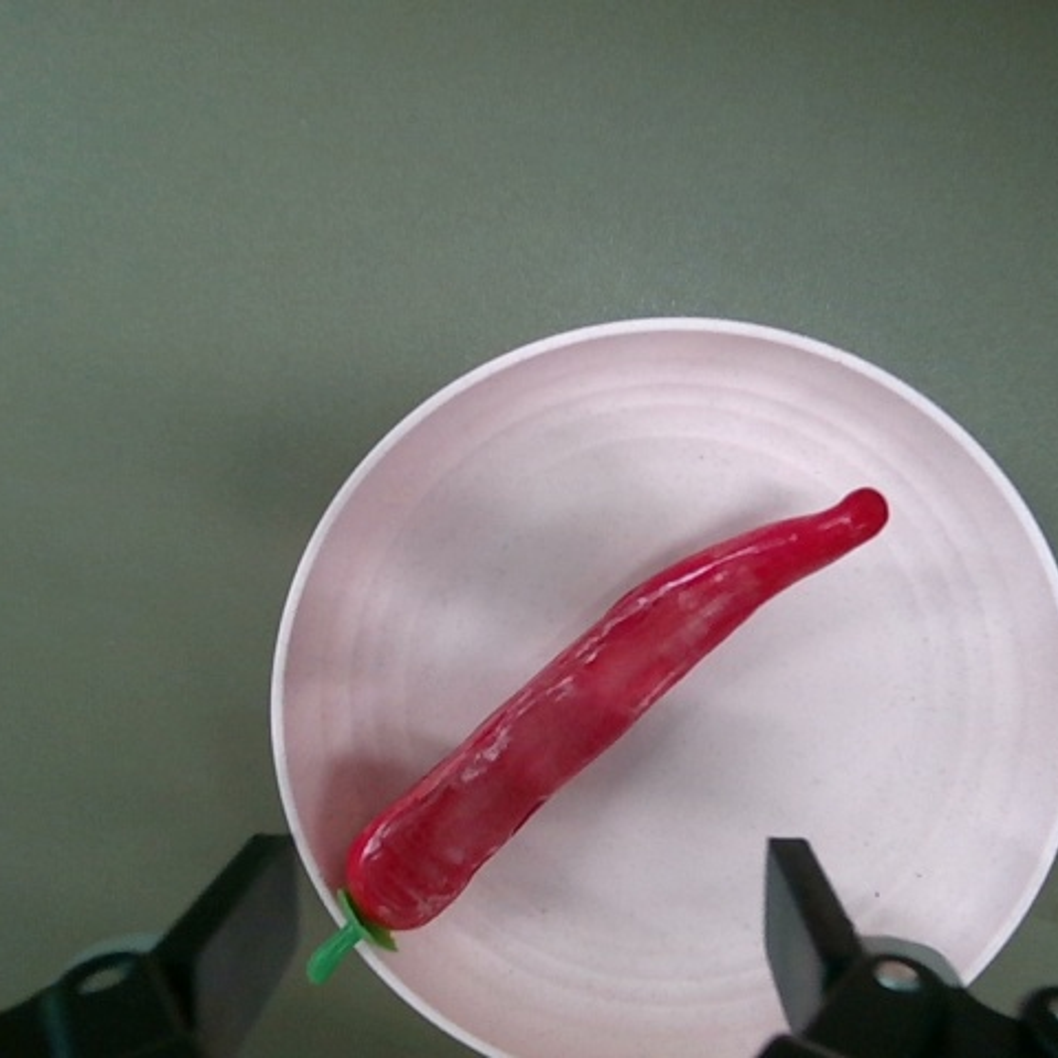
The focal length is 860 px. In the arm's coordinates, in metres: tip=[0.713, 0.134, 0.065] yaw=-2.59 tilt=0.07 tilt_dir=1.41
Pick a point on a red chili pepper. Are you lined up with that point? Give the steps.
Red chili pepper: pixel (602, 695)
Going straight down, the gripper lands at: (552, 768)
Offset right in the picture ≈ 0.012 m
Offset up in the picture ≈ 0.018 m
Picture right, in the arm's axes = (cos(yaw), sin(yaw)) = (cos(-2.59), sin(-2.59)) = (-0.852, -0.524)
Picture up, in the arm's axes = (-sin(yaw), cos(yaw)) = (0.524, -0.852)
Move = offset right * picture right + offset up * picture up = 0.012 * (-0.852, -0.524) + 0.018 * (0.524, -0.852) = (-0.001, -0.022) m
New position = tip + move = (0.713, 0.134) + (-0.001, -0.022) = (0.712, 0.112) m
Length of the move = sqrt((-0.001)^2 + (-0.022)^2) = 0.022 m
Lined up (within 0.02 m)? 0.022 >= 0.02, so no
